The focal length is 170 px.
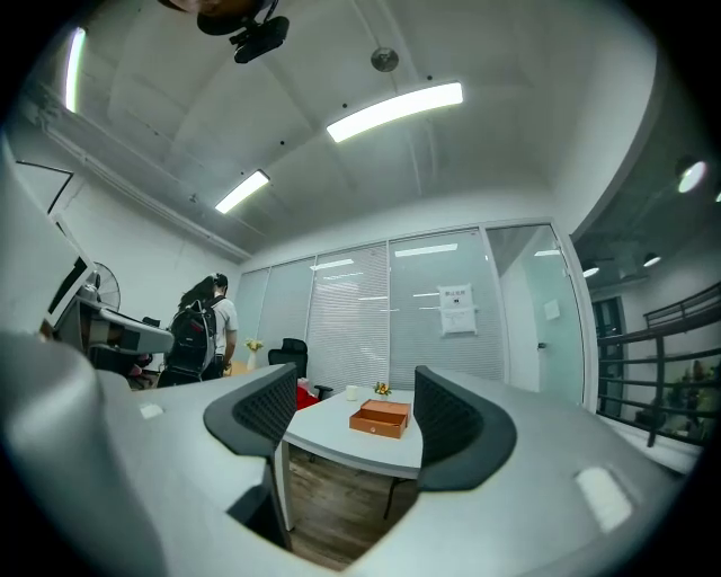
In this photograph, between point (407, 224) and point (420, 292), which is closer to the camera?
point (420, 292)

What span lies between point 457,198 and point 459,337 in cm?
161.4

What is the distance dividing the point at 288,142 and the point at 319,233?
4.779 ft

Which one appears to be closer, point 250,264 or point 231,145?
point 231,145

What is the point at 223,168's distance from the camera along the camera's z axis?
84.16 inches

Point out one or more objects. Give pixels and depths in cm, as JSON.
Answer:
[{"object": "box", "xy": [381, 418], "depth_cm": 70.0}]

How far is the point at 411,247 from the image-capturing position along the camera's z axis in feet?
6.14

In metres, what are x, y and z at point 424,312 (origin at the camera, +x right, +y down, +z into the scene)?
(0.639, 0.268, 1.592)

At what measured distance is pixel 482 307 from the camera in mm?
1374

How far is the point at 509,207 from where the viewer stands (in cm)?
147.7

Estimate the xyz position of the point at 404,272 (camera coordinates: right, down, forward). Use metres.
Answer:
(0.503, -0.142, 1.808)

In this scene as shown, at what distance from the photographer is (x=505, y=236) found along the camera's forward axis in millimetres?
1592

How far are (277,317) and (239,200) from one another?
1.76 m

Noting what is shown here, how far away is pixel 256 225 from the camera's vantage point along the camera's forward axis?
11.533 ft

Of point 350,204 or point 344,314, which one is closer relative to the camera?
point 344,314

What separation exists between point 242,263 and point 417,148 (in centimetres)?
401.3

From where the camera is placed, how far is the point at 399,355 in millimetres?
1557

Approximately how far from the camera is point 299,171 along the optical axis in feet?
7.71
